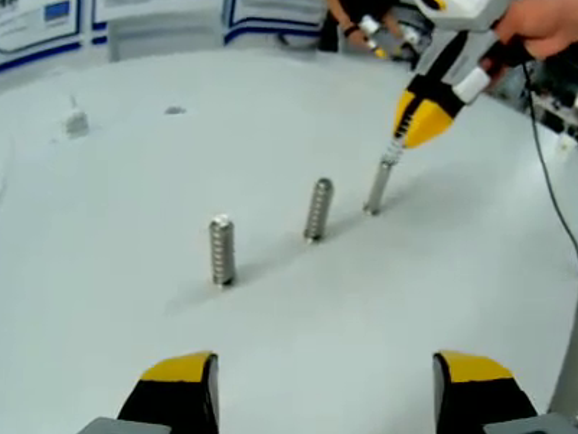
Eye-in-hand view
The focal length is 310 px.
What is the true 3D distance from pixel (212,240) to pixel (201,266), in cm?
5.0 cm.
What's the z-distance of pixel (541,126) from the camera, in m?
1.066 m.
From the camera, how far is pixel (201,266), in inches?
8.9 in.
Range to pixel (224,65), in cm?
76.6 cm.
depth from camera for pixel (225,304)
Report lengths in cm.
20.2 cm.
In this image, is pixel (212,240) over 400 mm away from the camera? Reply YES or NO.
NO.
